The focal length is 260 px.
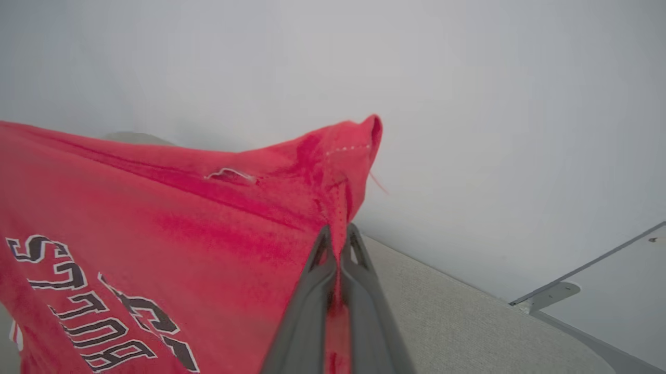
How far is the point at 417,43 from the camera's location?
31.8 centimetres

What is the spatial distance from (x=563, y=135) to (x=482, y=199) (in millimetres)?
157

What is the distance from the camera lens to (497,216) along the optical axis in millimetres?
464

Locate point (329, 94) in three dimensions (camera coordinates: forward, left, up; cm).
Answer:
(42.2, 0.4, 15.1)

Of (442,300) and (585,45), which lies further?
(442,300)

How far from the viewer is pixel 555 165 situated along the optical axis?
1.178 ft

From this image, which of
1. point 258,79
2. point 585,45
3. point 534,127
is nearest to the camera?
point 585,45

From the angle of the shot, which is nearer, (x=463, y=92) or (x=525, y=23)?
(x=525, y=23)

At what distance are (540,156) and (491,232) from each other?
6.72 inches

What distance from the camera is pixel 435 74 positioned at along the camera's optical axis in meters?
0.336

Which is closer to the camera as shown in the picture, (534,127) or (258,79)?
(534,127)

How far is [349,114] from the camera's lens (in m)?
0.433

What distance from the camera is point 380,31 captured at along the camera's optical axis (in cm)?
32.4

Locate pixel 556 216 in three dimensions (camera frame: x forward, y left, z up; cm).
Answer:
(40.2, -35.9, -4.7)

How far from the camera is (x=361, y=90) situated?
1.291 ft

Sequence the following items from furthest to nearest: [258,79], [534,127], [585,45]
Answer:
[258,79]
[534,127]
[585,45]

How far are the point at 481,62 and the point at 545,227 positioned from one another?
0.295 metres

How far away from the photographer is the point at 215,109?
1.840 feet

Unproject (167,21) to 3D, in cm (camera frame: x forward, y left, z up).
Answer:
(43.1, 28.4, 28.7)

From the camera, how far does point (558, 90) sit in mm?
296

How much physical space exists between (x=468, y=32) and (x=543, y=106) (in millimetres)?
135

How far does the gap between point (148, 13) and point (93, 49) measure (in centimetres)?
26.8
